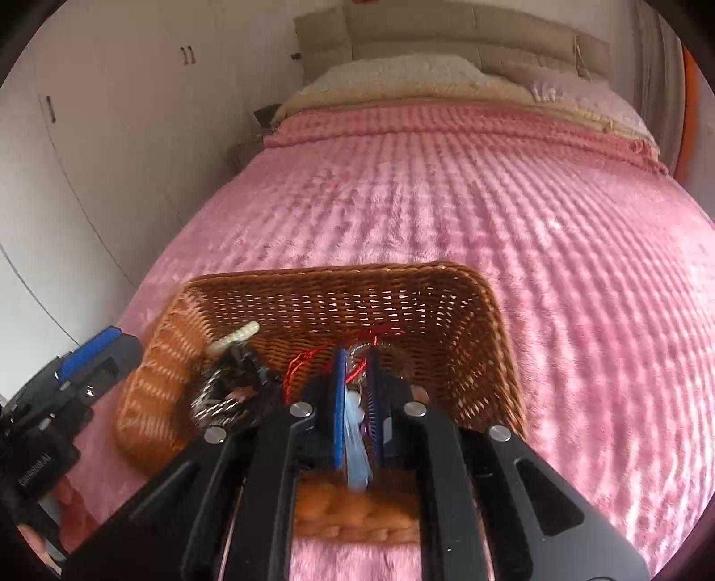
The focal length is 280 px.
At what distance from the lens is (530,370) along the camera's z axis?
191 millimetres

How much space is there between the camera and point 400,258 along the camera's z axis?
1.009 feet

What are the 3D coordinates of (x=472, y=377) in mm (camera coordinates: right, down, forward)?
(78, 59, 168)

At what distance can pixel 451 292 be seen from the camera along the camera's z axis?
20.2 centimetres

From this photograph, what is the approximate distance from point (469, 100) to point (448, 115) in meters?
0.152

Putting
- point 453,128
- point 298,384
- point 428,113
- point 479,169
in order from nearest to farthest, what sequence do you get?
1. point 298,384
2. point 479,169
3. point 453,128
4. point 428,113

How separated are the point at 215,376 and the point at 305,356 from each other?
7.9cm

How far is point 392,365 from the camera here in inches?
8.25

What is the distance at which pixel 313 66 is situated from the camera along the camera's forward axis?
1144mm

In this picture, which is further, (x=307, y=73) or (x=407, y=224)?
(x=307, y=73)

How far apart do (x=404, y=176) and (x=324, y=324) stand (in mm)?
341

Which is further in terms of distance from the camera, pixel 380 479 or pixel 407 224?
pixel 407 224

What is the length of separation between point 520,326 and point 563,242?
17.1 cm

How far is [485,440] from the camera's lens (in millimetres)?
63

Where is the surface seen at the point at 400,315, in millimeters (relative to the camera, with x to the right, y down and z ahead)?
(36, 21, 225)

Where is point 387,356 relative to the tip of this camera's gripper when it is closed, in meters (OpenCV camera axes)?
(0.024, 0.017, 0.086)

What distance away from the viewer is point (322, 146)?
657mm

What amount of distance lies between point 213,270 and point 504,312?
0.363 m

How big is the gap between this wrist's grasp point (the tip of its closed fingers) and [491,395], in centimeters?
8.4

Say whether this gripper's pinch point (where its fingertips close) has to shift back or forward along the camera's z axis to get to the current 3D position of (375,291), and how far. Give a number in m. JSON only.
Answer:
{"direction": "forward", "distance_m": 0.088}

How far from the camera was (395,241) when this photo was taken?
13.02 inches

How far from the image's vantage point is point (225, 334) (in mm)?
262

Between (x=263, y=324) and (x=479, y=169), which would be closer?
(x=263, y=324)

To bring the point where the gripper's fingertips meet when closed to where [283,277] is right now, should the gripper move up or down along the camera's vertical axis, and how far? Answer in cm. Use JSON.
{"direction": "up", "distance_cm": 4.7}

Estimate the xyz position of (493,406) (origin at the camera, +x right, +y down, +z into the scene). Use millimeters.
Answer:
(80, 67, 135)

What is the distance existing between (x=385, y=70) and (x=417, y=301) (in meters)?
1.000

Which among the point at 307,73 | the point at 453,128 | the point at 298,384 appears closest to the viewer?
the point at 298,384
